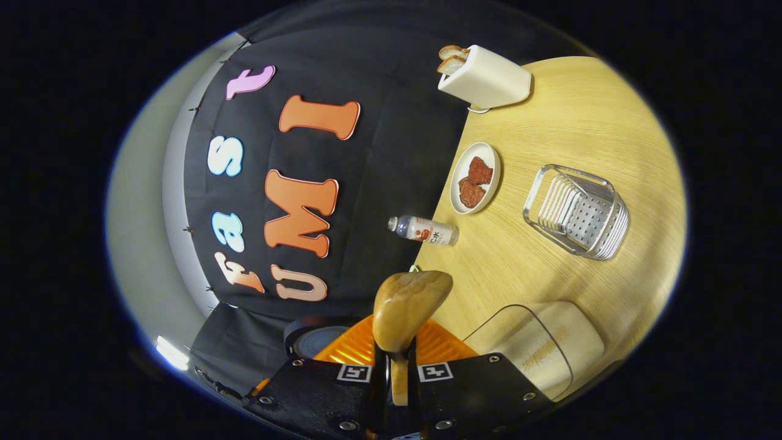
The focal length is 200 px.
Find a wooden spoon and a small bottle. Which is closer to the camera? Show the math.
Wooden spoon: at (410, 305), depth ≈ 8.3 cm
Small bottle: at (424, 230), depth ≈ 48.3 cm
Depths: 8.3 < 48.3
Closer: wooden spoon
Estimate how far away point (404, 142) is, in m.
0.638
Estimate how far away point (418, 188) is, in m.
0.717
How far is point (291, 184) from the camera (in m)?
0.659
